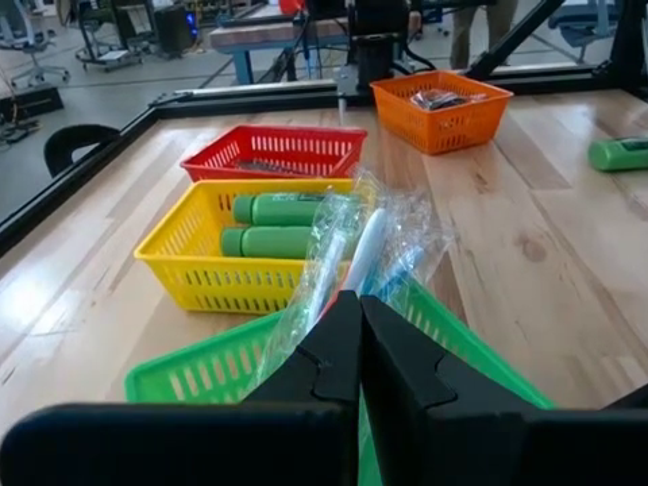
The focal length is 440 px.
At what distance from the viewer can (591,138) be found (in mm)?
602

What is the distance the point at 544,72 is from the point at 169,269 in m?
0.80

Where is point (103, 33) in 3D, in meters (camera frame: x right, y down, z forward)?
(-2.049, -1.948, 4.009)

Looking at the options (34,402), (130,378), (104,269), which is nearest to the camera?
(130,378)

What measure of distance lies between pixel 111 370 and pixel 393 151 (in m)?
0.45

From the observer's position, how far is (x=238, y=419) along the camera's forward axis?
3.4cm

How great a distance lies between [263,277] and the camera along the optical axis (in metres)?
0.33

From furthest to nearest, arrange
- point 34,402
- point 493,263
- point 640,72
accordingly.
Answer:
point 640,72, point 493,263, point 34,402

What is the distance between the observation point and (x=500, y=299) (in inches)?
13.54

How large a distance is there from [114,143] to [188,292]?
486 millimetres

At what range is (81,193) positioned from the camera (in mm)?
608

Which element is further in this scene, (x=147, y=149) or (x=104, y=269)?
(x=147, y=149)

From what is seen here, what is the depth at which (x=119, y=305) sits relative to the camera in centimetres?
38.3

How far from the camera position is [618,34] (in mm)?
726

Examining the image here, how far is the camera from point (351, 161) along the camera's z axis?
48.8 centimetres

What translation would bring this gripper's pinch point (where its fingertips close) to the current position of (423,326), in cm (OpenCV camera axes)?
(5.2, 3.1, 15.9)

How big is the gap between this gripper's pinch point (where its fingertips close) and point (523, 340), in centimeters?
24.0

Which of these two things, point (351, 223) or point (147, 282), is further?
point (147, 282)

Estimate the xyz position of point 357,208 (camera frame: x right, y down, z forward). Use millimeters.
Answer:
(19, -20, 251)

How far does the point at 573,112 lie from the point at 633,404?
62.7 cm

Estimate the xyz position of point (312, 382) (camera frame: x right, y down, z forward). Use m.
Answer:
(-0.002, 0.020, 0.063)

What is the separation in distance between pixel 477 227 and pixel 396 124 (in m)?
0.28

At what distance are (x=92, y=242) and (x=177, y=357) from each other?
0.31 m

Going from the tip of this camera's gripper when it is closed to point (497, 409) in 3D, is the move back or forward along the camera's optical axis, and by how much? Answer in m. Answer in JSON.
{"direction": "back", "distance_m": 0.054}

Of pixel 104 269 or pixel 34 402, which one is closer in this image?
pixel 34 402

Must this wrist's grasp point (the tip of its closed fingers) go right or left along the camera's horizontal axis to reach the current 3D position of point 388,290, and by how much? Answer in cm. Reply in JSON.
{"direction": "right", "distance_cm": 2.8}

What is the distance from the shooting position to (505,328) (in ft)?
1.04
